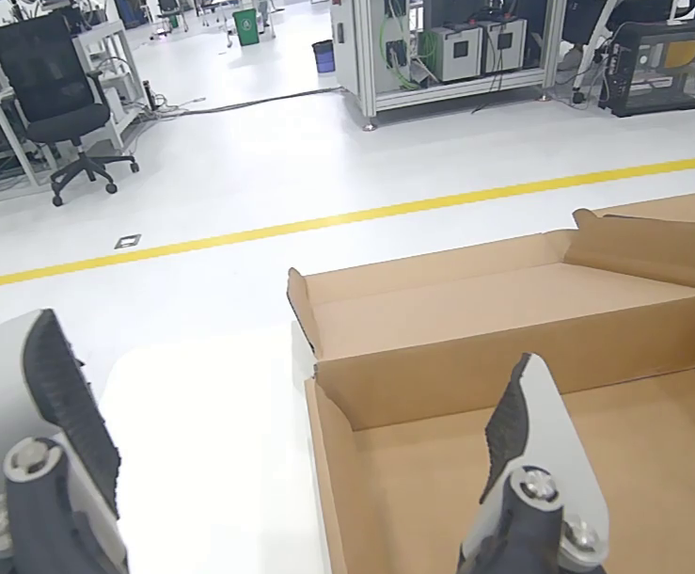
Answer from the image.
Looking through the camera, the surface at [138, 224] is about 245.3 cm away.
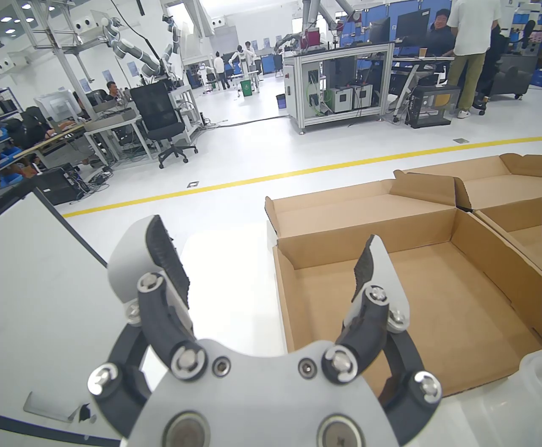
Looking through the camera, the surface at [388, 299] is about 8.1 cm away.
